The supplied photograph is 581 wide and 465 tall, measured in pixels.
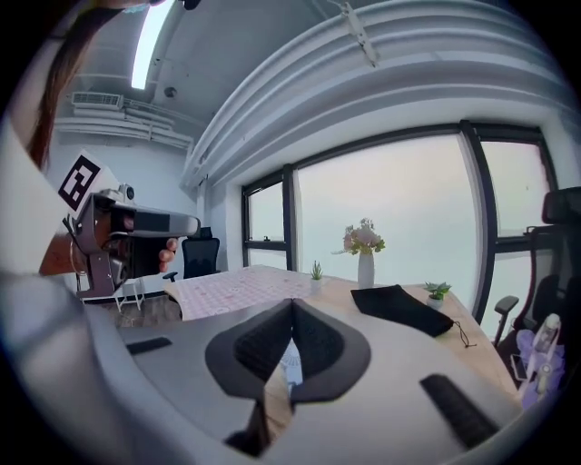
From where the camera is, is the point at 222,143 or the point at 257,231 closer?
the point at 222,143

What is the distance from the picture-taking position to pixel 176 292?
0.556 metres

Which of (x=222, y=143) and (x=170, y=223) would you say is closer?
(x=170, y=223)

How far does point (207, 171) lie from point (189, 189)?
0.824 metres

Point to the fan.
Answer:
[291,369]

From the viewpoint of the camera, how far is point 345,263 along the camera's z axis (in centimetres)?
116.6

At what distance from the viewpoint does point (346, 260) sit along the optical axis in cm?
115.9

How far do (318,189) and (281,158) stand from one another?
49.1 centimetres

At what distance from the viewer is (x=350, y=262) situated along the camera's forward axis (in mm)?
1132

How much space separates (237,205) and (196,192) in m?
1.120

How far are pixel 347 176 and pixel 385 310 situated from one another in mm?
1080

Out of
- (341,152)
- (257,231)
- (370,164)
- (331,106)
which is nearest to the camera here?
(331,106)

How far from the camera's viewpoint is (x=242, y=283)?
0.761m

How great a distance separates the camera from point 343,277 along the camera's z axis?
1.170 meters

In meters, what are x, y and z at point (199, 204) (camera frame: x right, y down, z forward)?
(-1.658, -0.487, 2.128)

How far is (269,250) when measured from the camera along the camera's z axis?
5.799 feet

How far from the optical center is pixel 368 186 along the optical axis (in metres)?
1.020

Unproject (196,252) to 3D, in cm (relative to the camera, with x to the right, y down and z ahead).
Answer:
(-124.9, 26.6, 155.3)
